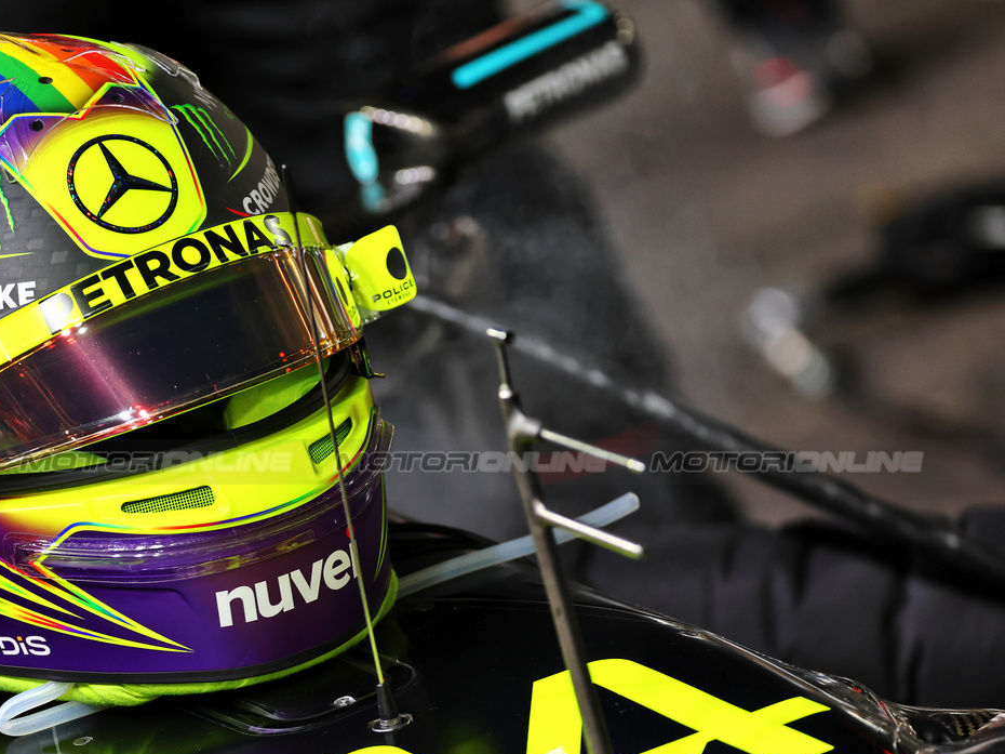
estimated 3D distance, the metal support rod seen at (563, 613) to the metal tether rod seen at (347, 505) ... 13.2 centimeters
nearer the camera, the metal support rod seen at (563, 613) or the racing helmet ... the metal support rod
depth at point (682, 741) ... 72.2 centimeters
estimated depth of the clear plastic tube seen at (511, 549) ... 87.7 centimeters
closest between point (938, 564) and the helmet visor seen at (109, 356) ... the helmet visor seen at (109, 356)
the helmet visor seen at (109, 356)–the racing helmet seen at (61, 377) distance ... 2.1 centimeters
estimated depth of the metal tether rod seen at (347, 505) ... 74.9 centimeters
